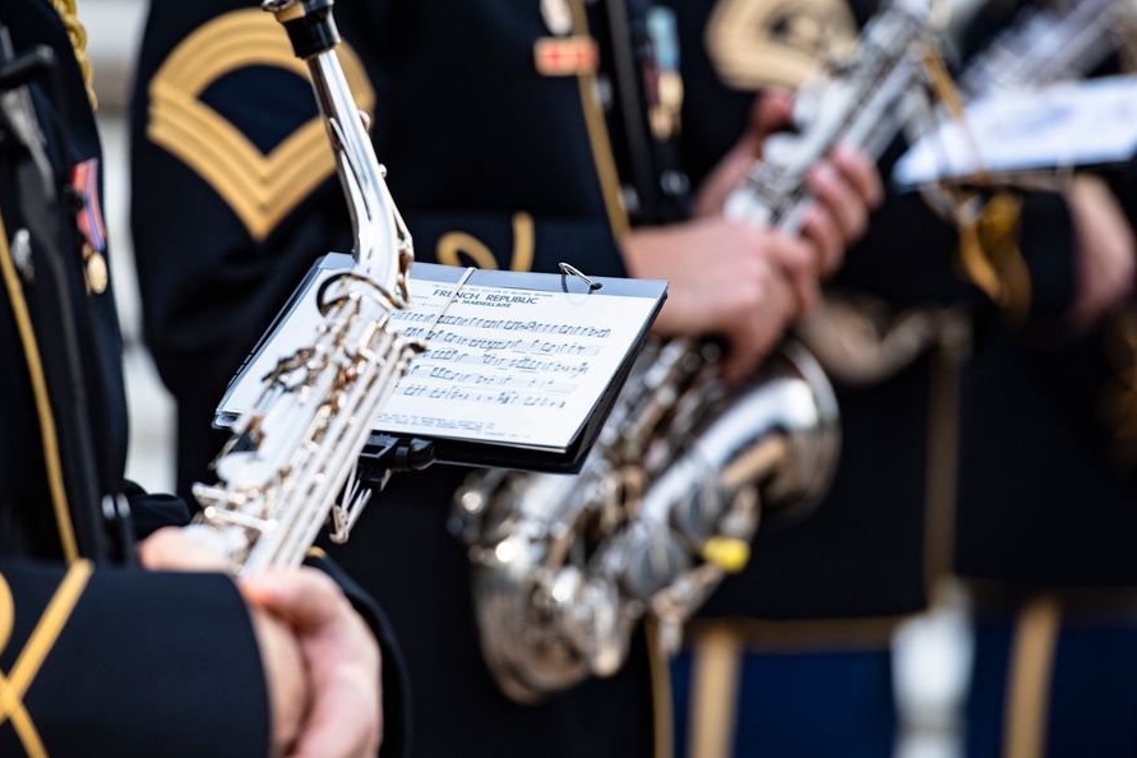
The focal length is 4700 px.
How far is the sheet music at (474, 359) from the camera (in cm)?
217.0
